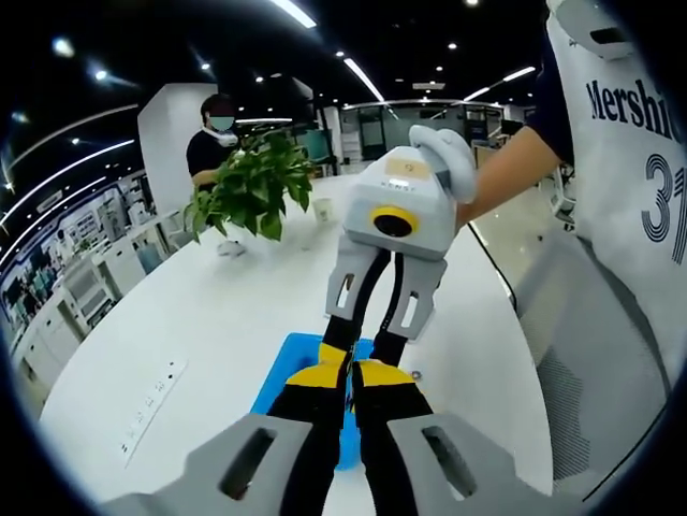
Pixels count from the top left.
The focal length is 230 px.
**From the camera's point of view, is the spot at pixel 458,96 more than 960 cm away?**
no

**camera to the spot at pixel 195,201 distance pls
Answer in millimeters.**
507

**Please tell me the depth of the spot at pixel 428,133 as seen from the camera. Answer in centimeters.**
12

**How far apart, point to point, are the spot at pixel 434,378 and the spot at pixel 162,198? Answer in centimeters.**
350

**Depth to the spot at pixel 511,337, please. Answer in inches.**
11

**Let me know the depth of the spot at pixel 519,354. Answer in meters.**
0.24

